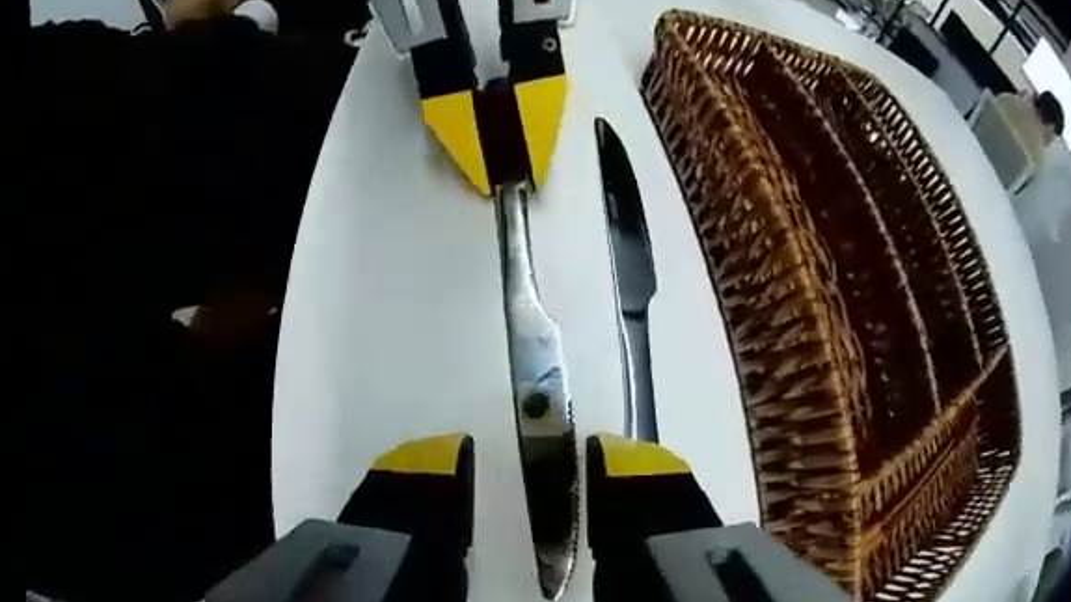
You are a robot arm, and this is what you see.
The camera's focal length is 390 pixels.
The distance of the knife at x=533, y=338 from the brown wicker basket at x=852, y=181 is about 18 centimetres.
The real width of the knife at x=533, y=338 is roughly 2 centimetres.
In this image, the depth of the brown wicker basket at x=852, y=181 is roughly 15 centimetres.
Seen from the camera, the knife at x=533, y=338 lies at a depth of 15 centimetres.
